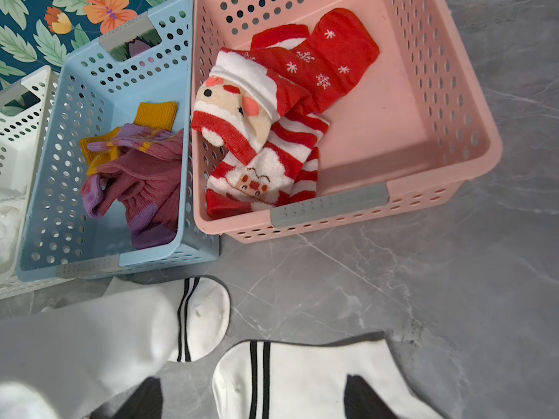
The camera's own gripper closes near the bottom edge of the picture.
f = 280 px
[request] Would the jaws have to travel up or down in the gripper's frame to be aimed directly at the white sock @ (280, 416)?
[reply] Down.
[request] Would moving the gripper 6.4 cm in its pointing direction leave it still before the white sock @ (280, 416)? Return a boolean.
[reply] True
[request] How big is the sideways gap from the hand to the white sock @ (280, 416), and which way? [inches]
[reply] Right: 1.2 in.
